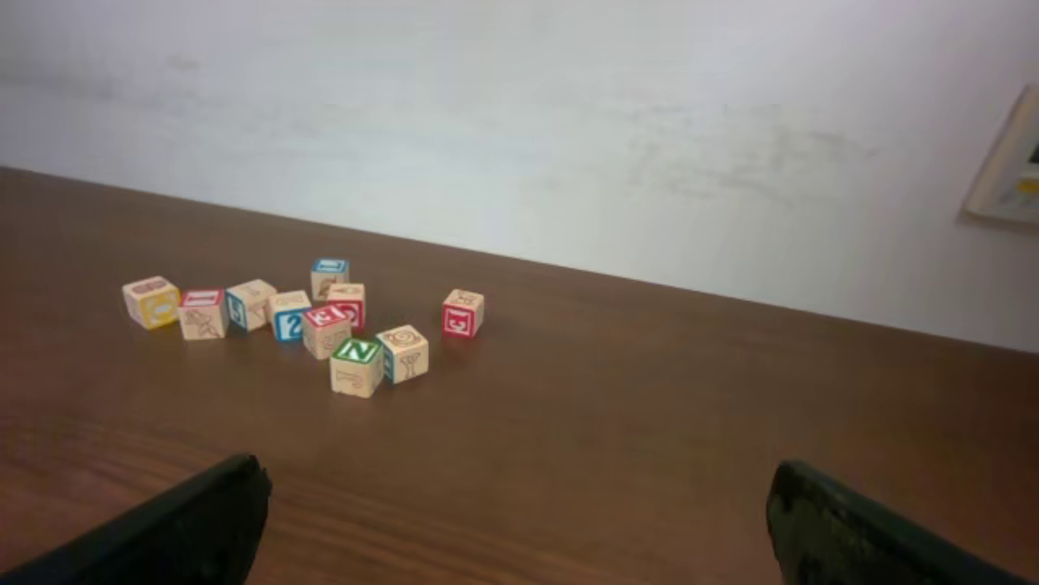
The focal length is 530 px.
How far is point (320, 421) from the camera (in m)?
0.363
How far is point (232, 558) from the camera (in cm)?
8.4
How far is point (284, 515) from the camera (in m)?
0.293
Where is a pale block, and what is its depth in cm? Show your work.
Pixel: (247, 294)
Edges: (246, 282), (261, 327)
Apparent size = sqrt((261 - 246)^2 + (327 - 282)^2) = 47 px
Physical size: about 4.0 cm
Distance = focal length * physical size / apparent size = 530 * 4.0 / 47 = 45.1 cm
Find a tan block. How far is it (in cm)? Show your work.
Pixel: (406, 346)
Edges: (399, 327), (411, 377)
Apparent size = sqrt((411 - 399)^2 + (377 - 327)^2) = 51 px
Physical size: about 4.1 cm
Distance = focal length * physical size / apparent size = 530 * 4.1 / 51 = 42.6 cm
